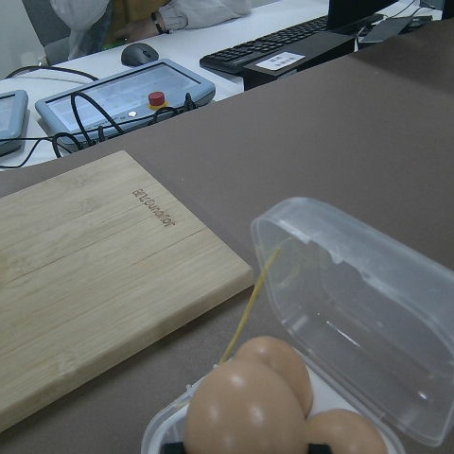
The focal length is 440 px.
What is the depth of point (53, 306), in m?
0.315
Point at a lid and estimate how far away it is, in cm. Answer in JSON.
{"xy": [392, 328], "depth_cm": 21.5}
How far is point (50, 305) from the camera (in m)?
0.316
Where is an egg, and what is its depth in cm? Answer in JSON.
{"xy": [243, 409], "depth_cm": 14.2}
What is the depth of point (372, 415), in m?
0.213
